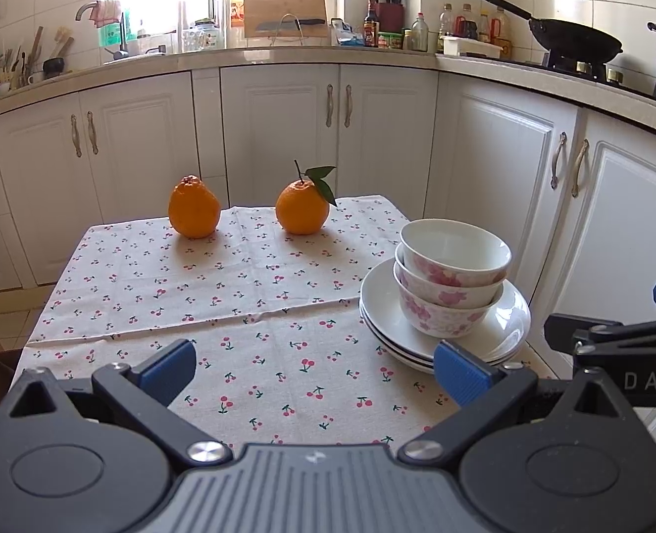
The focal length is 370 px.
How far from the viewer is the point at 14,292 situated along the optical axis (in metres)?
1.088

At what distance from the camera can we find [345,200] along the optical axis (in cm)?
68.0

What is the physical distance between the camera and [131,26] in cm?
117.4

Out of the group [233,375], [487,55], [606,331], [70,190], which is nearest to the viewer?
[606,331]

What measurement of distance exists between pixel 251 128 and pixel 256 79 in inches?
6.23

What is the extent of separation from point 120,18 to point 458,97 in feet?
4.214

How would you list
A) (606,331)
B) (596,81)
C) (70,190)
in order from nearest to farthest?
(606,331) → (596,81) → (70,190)

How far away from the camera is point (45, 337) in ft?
1.097

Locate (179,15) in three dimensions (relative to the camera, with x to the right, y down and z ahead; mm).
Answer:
(-583, -998, 1132)

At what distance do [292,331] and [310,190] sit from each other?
9.08 inches

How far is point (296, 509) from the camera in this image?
0.141 ft

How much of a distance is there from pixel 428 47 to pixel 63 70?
154.8cm

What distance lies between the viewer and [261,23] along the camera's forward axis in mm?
1247

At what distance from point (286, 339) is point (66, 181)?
3.531 feet

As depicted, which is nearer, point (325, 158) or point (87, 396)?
point (87, 396)

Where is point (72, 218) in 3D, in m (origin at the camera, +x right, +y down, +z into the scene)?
(-0.880, -0.162, 1.043)

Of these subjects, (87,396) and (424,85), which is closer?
(87,396)

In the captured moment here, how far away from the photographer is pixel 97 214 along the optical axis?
1.070 meters

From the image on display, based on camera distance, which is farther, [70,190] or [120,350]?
[70,190]

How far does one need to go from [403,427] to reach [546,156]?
2.621 feet

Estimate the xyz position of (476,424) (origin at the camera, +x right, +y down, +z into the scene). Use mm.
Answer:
(31, 33, 68)

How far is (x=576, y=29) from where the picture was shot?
67.5cm

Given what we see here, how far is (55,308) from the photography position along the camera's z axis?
37.8 cm
